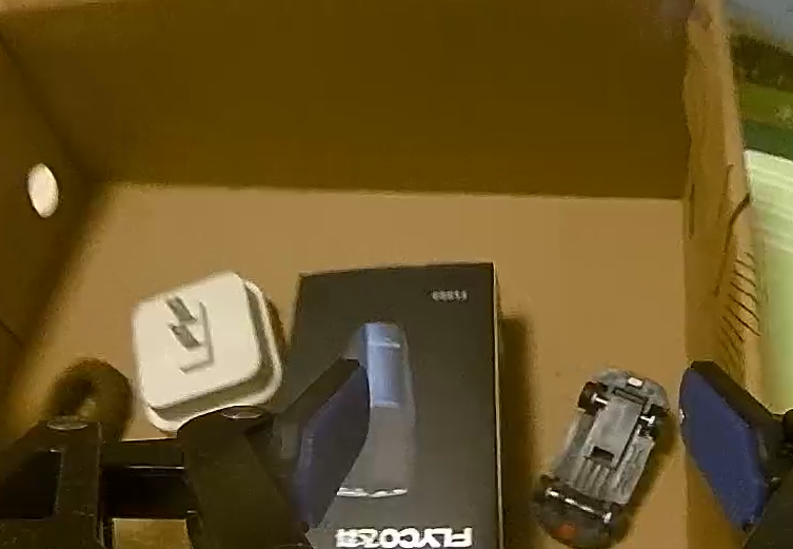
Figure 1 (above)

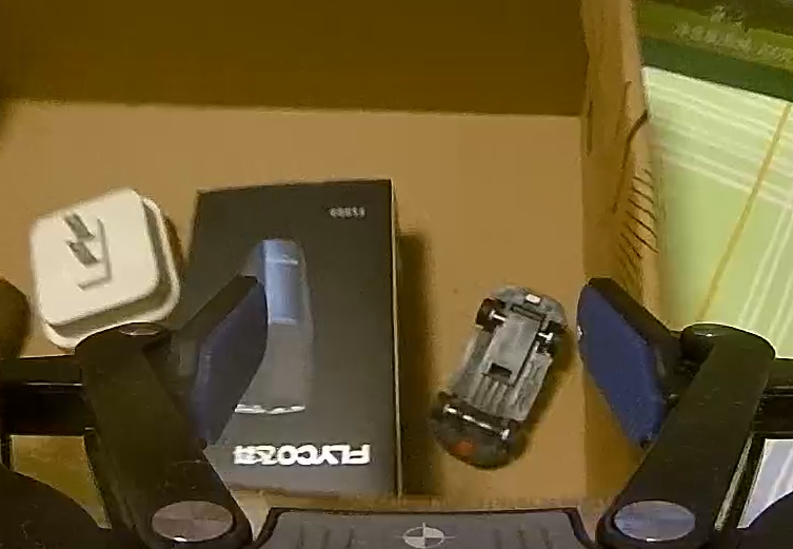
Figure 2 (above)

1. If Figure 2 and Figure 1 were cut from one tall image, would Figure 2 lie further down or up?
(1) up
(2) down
2
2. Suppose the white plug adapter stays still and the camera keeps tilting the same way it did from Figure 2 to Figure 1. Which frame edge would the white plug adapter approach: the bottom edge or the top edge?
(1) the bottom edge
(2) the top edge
1
